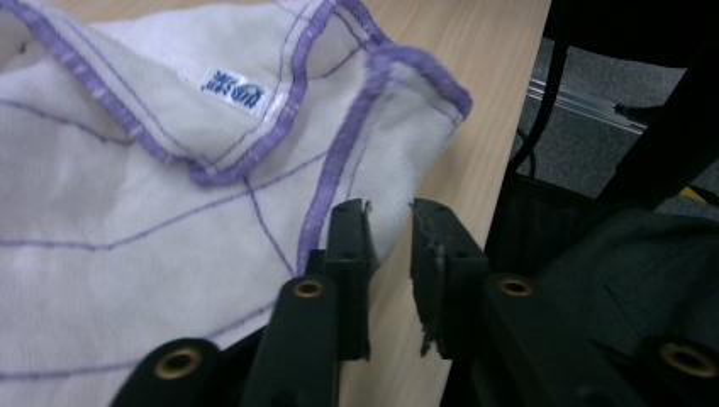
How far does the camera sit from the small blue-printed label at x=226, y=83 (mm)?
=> Approx. 153 mm.
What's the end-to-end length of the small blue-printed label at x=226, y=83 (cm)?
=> Approx. 2.7 cm.
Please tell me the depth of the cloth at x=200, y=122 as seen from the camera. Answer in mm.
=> Approx. 140 mm.
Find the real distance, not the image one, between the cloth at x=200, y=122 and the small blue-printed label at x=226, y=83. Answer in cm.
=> Approx. 2.3 cm.
